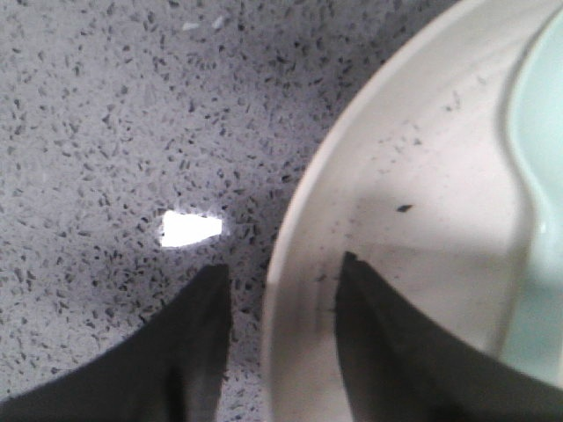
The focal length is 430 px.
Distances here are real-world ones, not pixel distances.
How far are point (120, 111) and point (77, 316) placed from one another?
66 millimetres

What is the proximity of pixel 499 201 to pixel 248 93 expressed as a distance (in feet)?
0.258

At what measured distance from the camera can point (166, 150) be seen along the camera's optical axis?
0.131m

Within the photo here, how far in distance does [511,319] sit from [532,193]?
38 millimetres

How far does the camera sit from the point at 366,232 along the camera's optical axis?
12.8cm

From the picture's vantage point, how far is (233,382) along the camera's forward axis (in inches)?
5.37

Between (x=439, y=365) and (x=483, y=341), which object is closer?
(x=439, y=365)

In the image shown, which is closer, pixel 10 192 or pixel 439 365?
pixel 439 365

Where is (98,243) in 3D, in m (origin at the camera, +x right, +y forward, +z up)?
(-0.057, 0.136, -0.016)

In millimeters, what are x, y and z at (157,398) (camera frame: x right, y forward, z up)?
(-19, 67, -32)

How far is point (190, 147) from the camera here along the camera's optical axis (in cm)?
13.1

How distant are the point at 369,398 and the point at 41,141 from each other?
117 mm

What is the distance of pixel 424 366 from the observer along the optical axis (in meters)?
0.070

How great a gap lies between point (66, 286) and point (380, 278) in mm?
98

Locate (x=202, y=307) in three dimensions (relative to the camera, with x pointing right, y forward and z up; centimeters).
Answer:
(-1.7, 9.1, -2.4)

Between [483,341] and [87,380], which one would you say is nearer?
[87,380]

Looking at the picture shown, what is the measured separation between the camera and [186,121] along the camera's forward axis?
0.130 m

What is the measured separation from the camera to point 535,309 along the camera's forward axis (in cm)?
12.7

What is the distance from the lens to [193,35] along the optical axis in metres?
0.128

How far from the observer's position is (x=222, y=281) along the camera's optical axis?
10.5 cm
